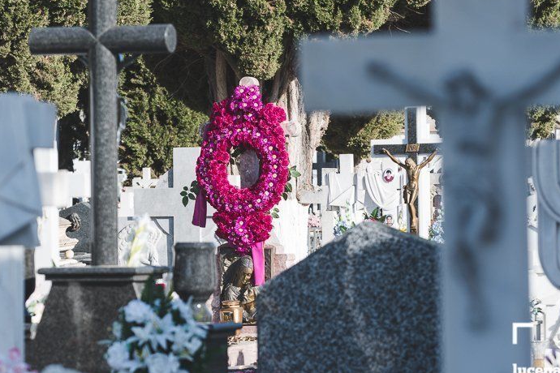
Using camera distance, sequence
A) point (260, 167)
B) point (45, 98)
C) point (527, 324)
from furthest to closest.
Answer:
1. point (45, 98)
2. point (260, 167)
3. point (527, 324)

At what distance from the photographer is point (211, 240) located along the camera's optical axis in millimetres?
23304

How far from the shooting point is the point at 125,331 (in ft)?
27.6

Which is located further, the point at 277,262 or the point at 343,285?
the point at 277,262

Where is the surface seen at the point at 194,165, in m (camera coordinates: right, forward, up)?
(-0.99, 21.94, 0.24)

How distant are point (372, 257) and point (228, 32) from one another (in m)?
27.4

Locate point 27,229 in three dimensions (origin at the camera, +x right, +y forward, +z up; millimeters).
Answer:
(-1012, 7566, -174)

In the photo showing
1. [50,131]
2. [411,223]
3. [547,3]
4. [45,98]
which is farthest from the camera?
[547,3]

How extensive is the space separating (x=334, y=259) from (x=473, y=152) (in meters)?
2.57

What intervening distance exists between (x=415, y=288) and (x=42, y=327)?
2.17 m

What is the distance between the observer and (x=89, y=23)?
429 inches

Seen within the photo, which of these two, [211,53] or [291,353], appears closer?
[291,353]

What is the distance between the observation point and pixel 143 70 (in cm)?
5237

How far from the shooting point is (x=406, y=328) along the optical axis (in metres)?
8.71

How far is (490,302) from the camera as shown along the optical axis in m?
6.32

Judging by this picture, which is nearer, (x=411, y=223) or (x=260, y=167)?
(x=260, y=167)

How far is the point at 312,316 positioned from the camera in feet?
29.1

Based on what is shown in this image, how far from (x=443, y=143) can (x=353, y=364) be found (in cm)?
257

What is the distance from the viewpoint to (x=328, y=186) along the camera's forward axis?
35996 millimetres

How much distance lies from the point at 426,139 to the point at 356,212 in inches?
75.0

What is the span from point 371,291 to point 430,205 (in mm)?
26315

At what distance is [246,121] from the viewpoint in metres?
18.7

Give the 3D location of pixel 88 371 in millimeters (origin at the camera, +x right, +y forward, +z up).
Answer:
(-971, 9603, -942)
